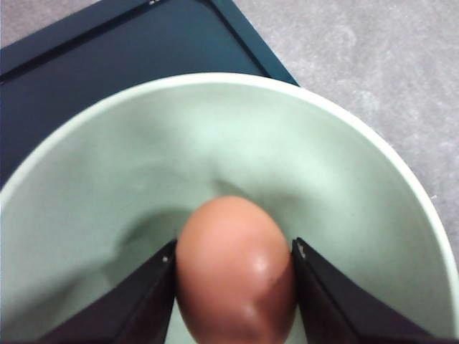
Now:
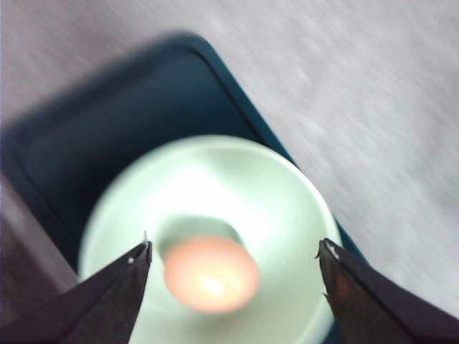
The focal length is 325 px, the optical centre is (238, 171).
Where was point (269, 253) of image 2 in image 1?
hidden
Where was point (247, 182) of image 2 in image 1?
[287, 170]
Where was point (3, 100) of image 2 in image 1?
out of view
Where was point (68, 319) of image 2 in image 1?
on the gripper
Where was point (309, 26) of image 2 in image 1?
out of view
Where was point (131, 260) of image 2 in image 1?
on the gripper
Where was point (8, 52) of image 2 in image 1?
out of view
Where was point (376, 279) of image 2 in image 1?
on the gripper
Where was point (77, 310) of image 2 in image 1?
on the gripper
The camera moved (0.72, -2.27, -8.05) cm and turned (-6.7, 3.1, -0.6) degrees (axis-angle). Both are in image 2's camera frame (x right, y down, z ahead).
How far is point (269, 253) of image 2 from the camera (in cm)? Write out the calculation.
In image 1: hidden, so can't triangulate
Depth ≈ 22.1 cm
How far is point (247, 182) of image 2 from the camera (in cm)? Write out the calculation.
In image 1: (287, 170)
Lens distortion: small
Corrected for the turn = (287, 170) rotated by (6.7, -3.1, 0.6) degrees = (270, 132)
Disparity in y = 132 - 182 = -50 px
Pixels from centre = 132 - 171 = -39 px
Depth = (focal length * move down - pixels from centre * move ahead) / disparity = (325 * (-2.27) - (-39) * (-8.05)) / (-50) = (-737.75 - 313.95) / (-50) = -1051.7 / (-50) = 21.0 cm
